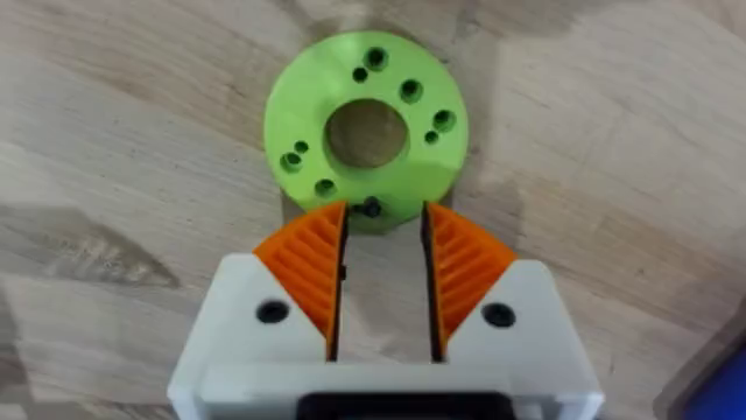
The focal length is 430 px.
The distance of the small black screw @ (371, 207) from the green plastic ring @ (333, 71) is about 5.6 centimetres.
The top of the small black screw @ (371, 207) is 3.9 centimetres above the table.
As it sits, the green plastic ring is 3.6 centimetres tall.
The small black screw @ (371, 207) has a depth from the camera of 18.0 centimetres.
